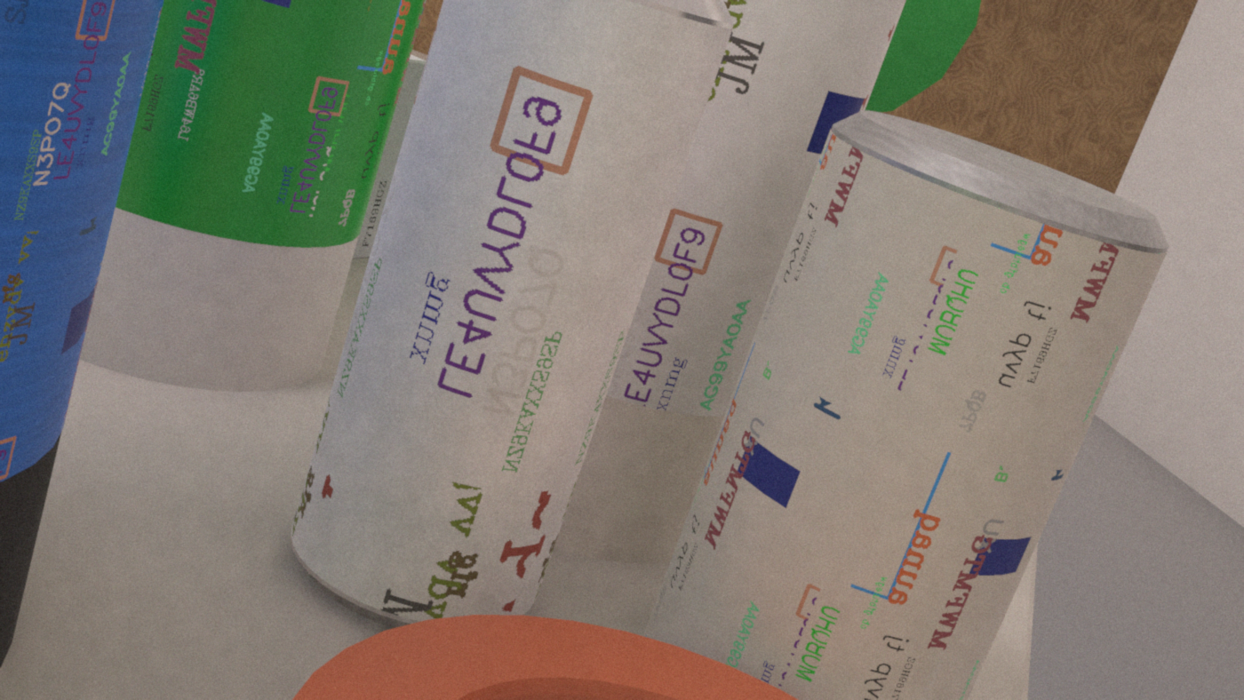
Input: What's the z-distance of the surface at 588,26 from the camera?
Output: 10.0 inches
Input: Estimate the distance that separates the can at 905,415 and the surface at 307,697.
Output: 4.4 inches
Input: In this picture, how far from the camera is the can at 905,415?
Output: 10.3 inches
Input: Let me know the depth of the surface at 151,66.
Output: 13.6 inches
